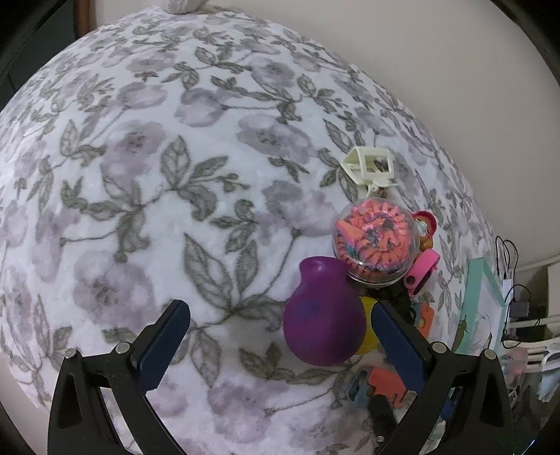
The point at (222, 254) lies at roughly 150 mm from the camera.
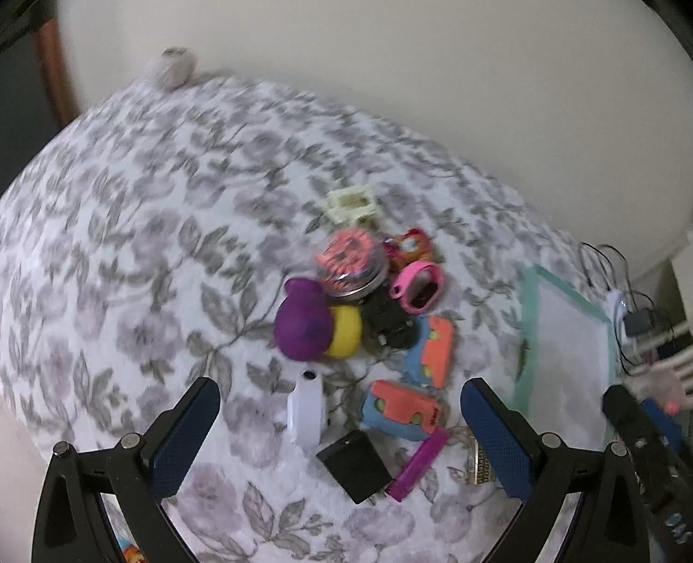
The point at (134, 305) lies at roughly 227 mm from the camera.
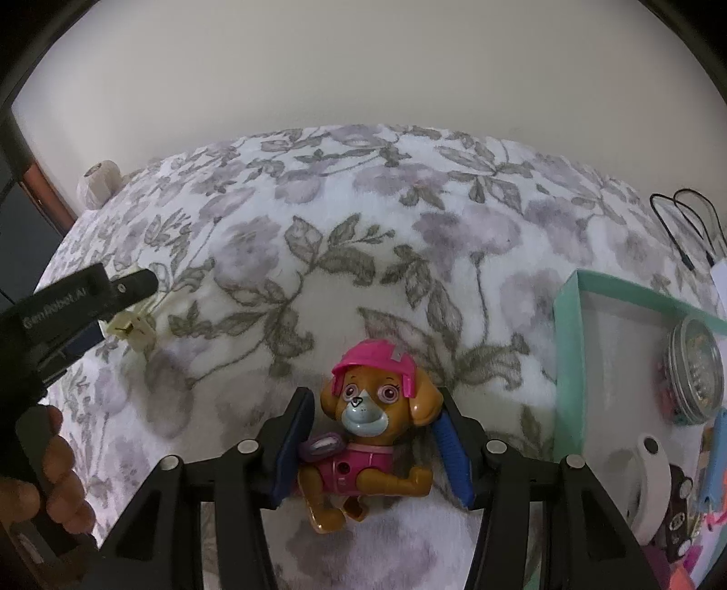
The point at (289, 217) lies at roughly 195 mm from the camera.
